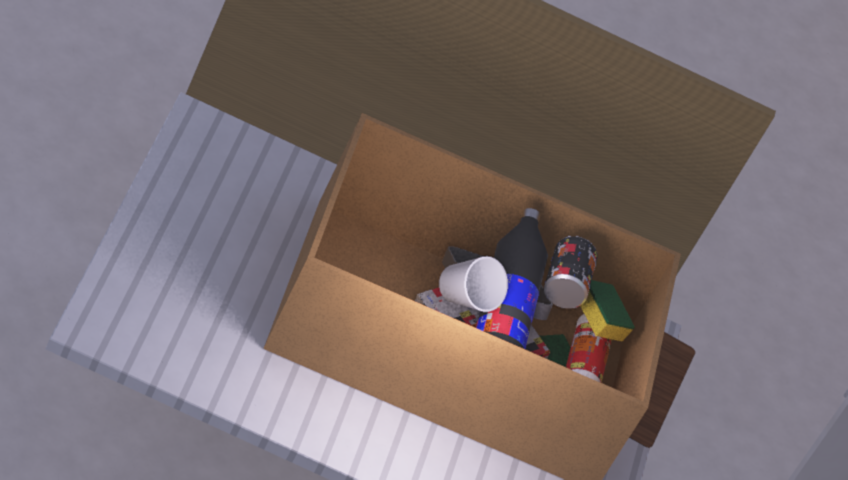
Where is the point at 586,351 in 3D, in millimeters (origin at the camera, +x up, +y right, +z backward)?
(-189, 276, -4768)

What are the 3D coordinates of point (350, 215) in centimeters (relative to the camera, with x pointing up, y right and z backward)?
(4.3, -12.9, -492.3)

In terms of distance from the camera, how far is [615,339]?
15.684 feet

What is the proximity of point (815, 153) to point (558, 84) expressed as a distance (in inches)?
74.52

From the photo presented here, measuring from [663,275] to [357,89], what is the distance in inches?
32.25

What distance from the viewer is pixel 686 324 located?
20.850ft

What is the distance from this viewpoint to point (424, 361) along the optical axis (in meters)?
4.571

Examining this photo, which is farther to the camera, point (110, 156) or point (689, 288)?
point (689, 288)

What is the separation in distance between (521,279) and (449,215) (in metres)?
0.277

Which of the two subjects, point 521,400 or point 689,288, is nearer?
point 521,400

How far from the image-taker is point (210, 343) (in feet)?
15.071

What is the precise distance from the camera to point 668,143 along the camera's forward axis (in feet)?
17.280

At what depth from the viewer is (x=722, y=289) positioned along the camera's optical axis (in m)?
6.489

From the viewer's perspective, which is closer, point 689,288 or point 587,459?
point 587,459

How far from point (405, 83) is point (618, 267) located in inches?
26.77

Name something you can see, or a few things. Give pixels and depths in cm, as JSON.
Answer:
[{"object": "cup", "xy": [475, 284], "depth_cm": 466.0}, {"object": "can", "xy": [570, 272], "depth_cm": 469.3}]

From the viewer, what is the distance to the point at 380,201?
4.890 m

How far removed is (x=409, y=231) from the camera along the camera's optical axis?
4.919 m
